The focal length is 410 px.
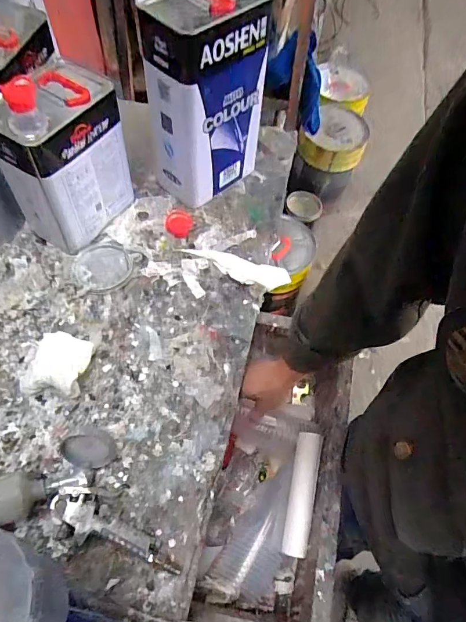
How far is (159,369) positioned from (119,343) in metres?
0.072

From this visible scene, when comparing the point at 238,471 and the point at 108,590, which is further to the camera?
the point at 238,471

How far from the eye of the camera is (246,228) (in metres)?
0.748

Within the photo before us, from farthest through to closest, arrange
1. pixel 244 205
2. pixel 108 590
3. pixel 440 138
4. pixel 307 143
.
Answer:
1. pixel 307 143
2. pixel 244 205
3. pixel 108 590
4. pixel 440 138

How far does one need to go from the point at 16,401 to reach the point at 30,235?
30.0cm

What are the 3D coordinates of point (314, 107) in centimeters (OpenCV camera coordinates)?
(20.6, -49.9, 115.1)

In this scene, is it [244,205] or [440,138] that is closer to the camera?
[440,138]

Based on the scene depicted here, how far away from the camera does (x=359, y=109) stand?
1714 millimetres

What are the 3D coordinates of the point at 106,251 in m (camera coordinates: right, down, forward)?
(-0.206, -0.089, 0.688)

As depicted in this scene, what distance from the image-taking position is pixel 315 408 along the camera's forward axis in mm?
759

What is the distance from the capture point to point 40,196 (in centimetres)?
60.8

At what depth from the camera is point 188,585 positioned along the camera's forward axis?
1.388 ft

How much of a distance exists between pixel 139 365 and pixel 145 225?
0.271 m

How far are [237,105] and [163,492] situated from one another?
22.61 inches

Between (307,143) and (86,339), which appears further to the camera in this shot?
(307,143)

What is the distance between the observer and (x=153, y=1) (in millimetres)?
600

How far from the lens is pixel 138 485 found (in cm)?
47.8

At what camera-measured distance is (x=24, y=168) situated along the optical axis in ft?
1.886

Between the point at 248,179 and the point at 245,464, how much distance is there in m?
0.525

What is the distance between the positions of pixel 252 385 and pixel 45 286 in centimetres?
35.8

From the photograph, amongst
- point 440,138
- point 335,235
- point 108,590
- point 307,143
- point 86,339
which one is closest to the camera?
point 440,138

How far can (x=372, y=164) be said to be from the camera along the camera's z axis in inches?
68.01

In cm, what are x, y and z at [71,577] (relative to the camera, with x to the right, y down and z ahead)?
(-18.2, 29.8, 40.8)
